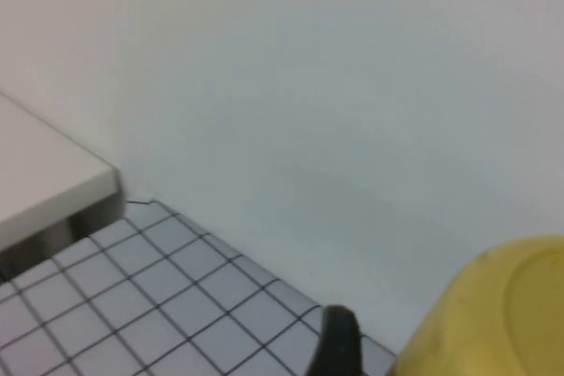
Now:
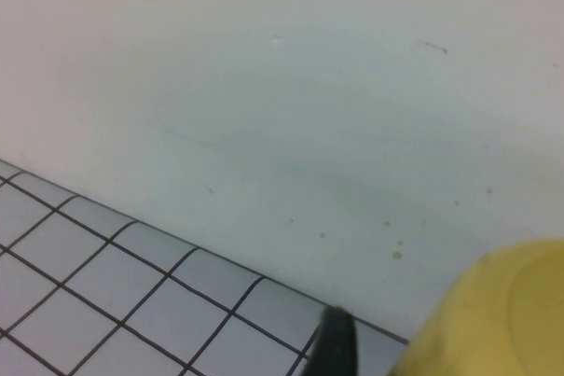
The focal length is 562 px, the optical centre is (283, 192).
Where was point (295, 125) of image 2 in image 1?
[458, 264]
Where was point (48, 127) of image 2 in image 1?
[269, 231]
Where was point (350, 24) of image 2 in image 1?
[506, 210]
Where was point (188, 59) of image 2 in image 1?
[386, 208]
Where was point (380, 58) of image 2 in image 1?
[526, 235]
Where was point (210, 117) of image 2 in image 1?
[394, 247]
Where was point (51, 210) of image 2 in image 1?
[259, 290]
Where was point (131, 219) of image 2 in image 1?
[316, 306]
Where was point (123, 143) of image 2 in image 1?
[323, 252]
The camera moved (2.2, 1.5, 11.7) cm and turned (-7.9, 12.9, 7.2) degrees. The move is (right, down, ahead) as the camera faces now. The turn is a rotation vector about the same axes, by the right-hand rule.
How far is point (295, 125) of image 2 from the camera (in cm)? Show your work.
In image 1: (458, 264)
Lens distortion: small
With the camera's turn undone = (458, 264) rotated by (7.9, -12.9, -7.2) degrees = (328, 171)
Parallax in y = 171 − 125 = 46 px
Pixels from centre = 171 − 192 = -21 px
Depth = (focal length × move down − pixels from centre × move ahead) ÷ parallax = (562 × 1.5 − (-21) × 11.7) ÷ 46 = (843 − (-245.7)) ÷ 46 = 1088.7 ÷ 46 = 23.7 cm
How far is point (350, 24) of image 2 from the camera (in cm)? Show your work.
In image 1: (506, 210)
Lens distortion: small
With the camera's turn undone = (506, 210) rotated by (7.9, -12.9, -7.2) degrees = (366, 114)
Parallax in y = 114 − 24 = 90 px
Pixels from centre = 114 − 192 = -78 px
Depth = (focal length × move down − pixels from centre × move ahead) ÷ parallax = (562 × 1.5 − (-78) × 11.7) ÷ 90 = (843 − (-912.6)) ÷ 90 = 1755.6 ÷ 90 = 19.5 cm
